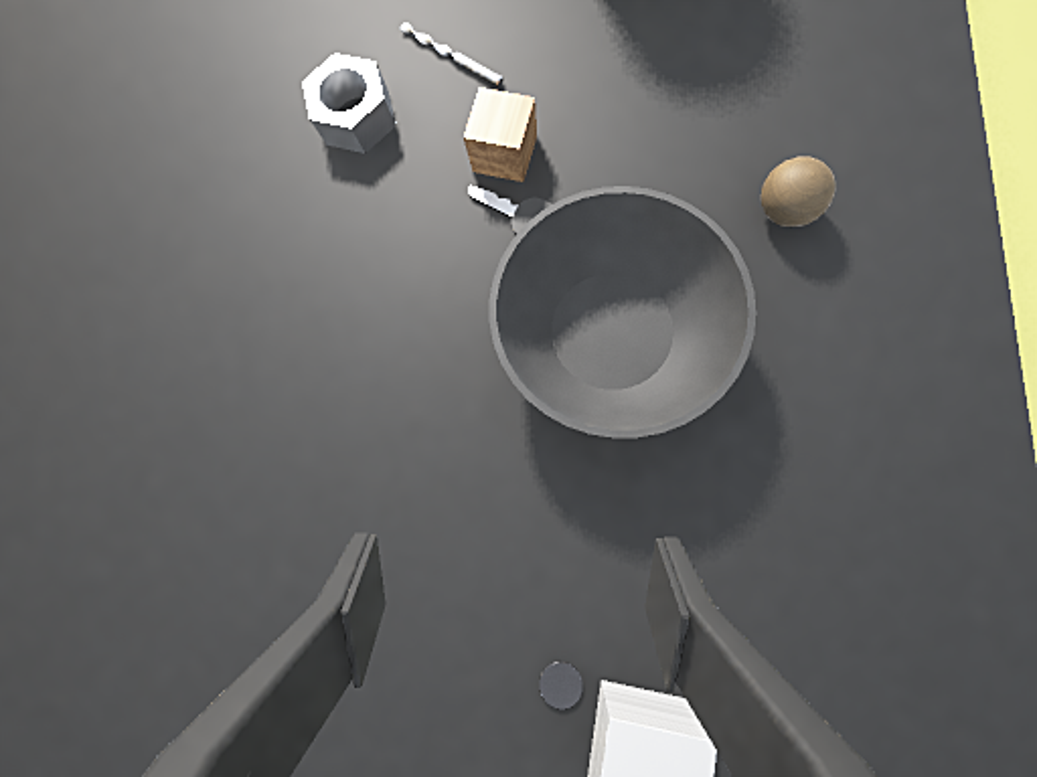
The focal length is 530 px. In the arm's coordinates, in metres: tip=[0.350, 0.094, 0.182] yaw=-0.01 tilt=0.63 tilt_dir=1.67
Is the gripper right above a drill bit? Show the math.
Drill bit: at (454, 55)
Where the gripper would land, going straight down: (536, 531)
Error right in the image ≈ -0.044 m
Error up in the image ≈ 0.244 m
Image right, in the arm's axes = (cos(yaw), sin(yaw)) = (cos(-0.01), sin(-0.01)) = (1.000, -0.010)
Image up, in the arm's axes = (-sin(yaw), cos(yaw)) = (0.010, 1.000)
Move = error right · image right + error up · image up = -0.044 · (1.000, -0.010) + 0.244 · (0.010, 1.000) = (-0.042, 0.244) m
Target = tip + move = (0.350, 0.094) + (-0.042, 0.244) = (0.308, 0.338) m
Distance to move = √((-0.042)² + 0.244²) = 0.248 m
Lined up (within 0.02 m)? 0.248 ≥ 0.02, so no
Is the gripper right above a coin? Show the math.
Coin: at (562, 684)
Where the gripper would land, going straight down: (536, 531)
Error right in the image ≈ 0.011 m
Error up in the image ≈ -0.062 m
Image right, in the arm's axes = (cos(yaw), sin(yaw)) = (cos(-0.01), sin(-0.01)) = (1.000, -0.010)
Image up, in the arm's axes = (-sin(yaw), cos(yaw)) = (0.010, 1.000)
Move = error right · image right + error up · image up = 0.011 · (1.000, -0.010) + (-0.062) · (0.010, 1.000) = (0.010, -0.062) m
Target = tip + move = (0.350, 0.094) + (0.010, -0.062) = (0.360, 0.032) m
Distance to move = √(0.010² + (-0.062)²) = 0.063 m
Lined up (within 0.02 m)? 0.063 ≥ 0.02, so no
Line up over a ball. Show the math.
Ball: at (796, 191)
Where the gripper would land, going straight down: (536, 531)
Error right in the image ≈ 0.113 m
Error up in the image ≈ 0.146 m
Image right, in the arm's axes = (cos(yaw), sin(yaw)) = (cos(-0.01), sin(-0.01)) = (1.000, -0.010)
Image up, in the arm's axes = (-sin(yaw), cos(yaw)) = (0.010, 1.000)
Move = error right · image right + error up · image up = 0.113 · (1.000, -0.010) + 0.146 · (0.010, 1.000) = (0.114, 0.145) m
Target = tip + move = (0.350, 0.094) + (0.114, 0.145) = (0.464, 0.239) m
Distance to move = √(0.114² + 0.145²) = 0.184 m
Lined up before the move (within 0.02 m)? 0.184 ≥ 0.02, so no
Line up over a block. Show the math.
Block: at (647, 735)
Where the gripper would land, going straight down: (536, 531)
Error right in the image ≈ 0.040 m
Error up in the image ≈ -0.066 m
Image right, in the arm's axes = (cos(yaw), sin(yaw)) = (cos(-0.01), sin(-0.01)) = (1.000, -0.010)
Image up, in the arm's axes = (-sin(yaw), cos(yaw)) = (0.010, 1.000)
Move = error right · image right + error up · image up = 0.040 · (1.000, -0.010) + (-0.066) · (0.010, 1.000) = (0.039, -0.066) m
Target = tip + move = (0.350, 0.094) + (0.039, -0.066) = (0.389, 0.028) m
Distance to move = √(0.039² + (-0.066)²) = 0.077 m
Lined up before the move (within 0.02 m)? 0.077 ≥ 0.02, so no
